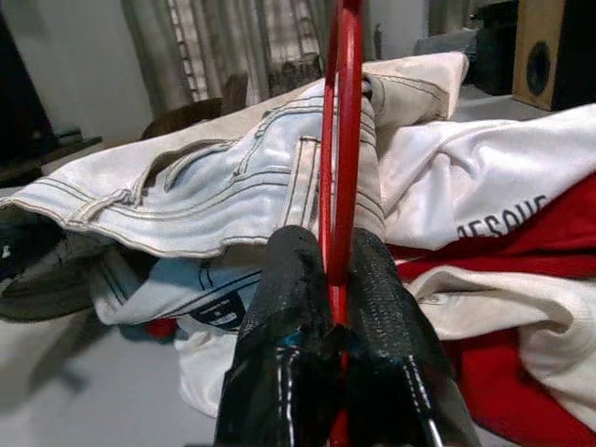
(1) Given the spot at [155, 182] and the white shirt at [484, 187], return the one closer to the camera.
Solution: The white shirt at [484, 187]
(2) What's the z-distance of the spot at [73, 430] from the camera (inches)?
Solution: 9.4 in
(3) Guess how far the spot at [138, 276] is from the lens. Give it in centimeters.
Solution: 29.8 cm
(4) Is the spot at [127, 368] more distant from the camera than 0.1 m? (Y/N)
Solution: Y
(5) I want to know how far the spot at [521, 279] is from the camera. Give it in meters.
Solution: 0.180 m
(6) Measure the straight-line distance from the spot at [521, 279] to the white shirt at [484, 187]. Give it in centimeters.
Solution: 4.9 cm
